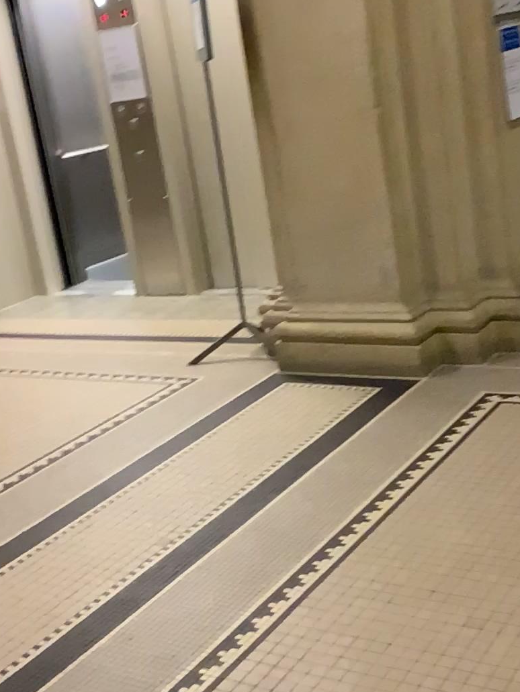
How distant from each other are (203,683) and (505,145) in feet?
9.57

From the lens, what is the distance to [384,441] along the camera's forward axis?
3.81 meters

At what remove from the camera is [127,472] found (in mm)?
3933

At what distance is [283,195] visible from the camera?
4723 millimetres

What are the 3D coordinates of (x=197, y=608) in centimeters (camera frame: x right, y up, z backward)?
(-17, -70, -289)

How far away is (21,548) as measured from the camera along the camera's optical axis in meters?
3.43

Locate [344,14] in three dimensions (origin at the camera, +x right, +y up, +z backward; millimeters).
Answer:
(337, 1330, -4258)

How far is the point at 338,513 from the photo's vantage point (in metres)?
3.33

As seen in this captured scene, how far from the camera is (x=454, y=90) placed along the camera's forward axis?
445 centimetres

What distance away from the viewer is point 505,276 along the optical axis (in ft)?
15.5

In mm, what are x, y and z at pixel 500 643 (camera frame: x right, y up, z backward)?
(556, -689, -2515)

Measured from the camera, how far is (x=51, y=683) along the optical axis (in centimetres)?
262

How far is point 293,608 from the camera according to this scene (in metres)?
2.81
